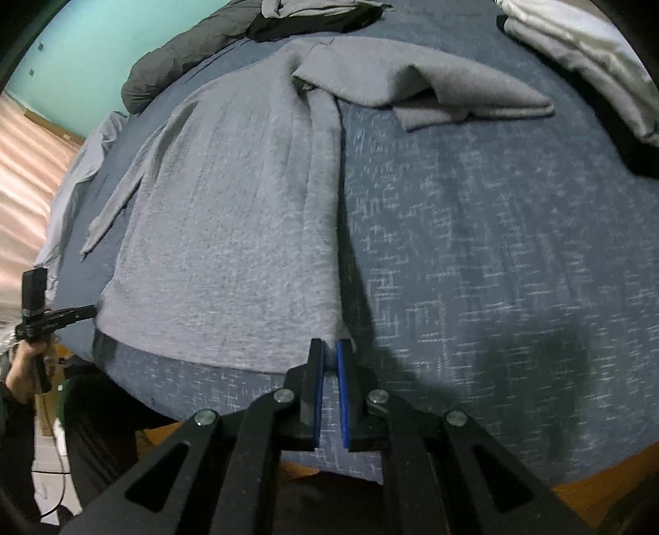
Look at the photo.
Operator: depth from camera for the spot at pixel (486,220)
Robot: Depth: 133 millimetres.
Operator: Compute the depth of the spot at pixel (202,109) in camera coordinates.
Robot: Looks like 382 millimetres.
Operator: Looking at this photo, is the spot at pixel (288,227) or the spot at pixel (397,346) farther from where the picture was taken?
Robot: The spot at pixel (288,227) is further away.
Operator: How far away from the viewer does the spot at pixel (448,170) sit?
Robot: Depth: 154 millimetres.
Operator: distance from camera to the spot at pixel (389,192)?
Robot: It's roughly 167 millimetres from the lens.
Operator: How far from the camera would you say the spot at pixel (300,408) is?
Robot: The depth is 76 millimetres.
